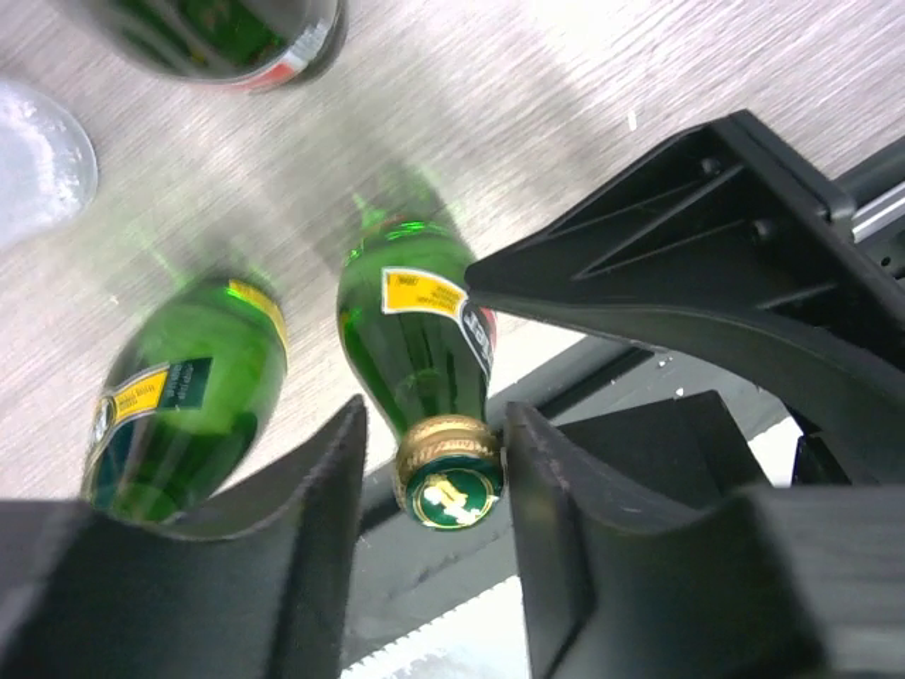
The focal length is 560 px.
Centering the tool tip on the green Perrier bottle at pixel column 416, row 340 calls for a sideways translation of 0.8 cm to the left.
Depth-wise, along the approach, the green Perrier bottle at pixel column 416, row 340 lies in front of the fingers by 3.0 cm.
